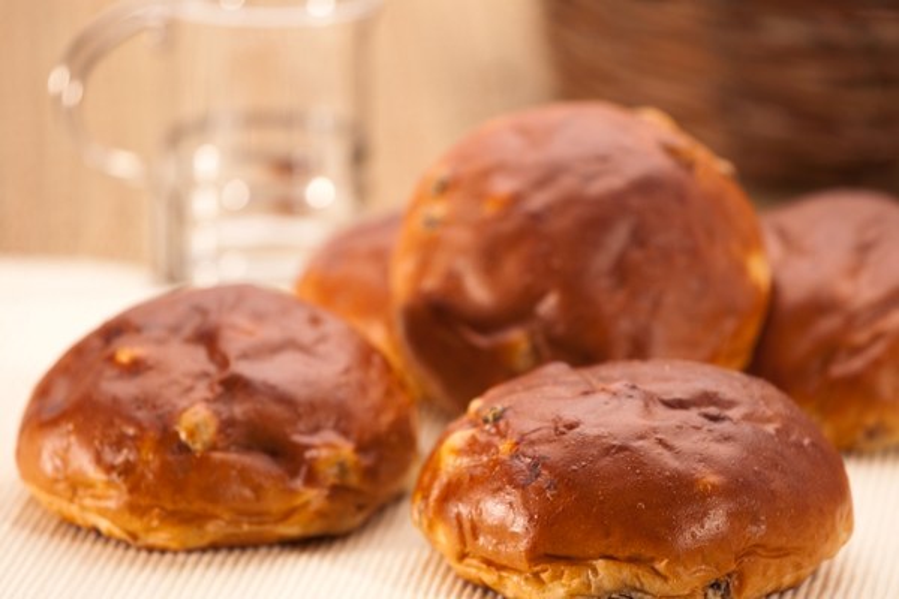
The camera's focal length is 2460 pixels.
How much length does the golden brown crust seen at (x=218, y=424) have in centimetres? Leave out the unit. 9.3
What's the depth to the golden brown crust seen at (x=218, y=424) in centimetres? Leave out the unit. 57.6
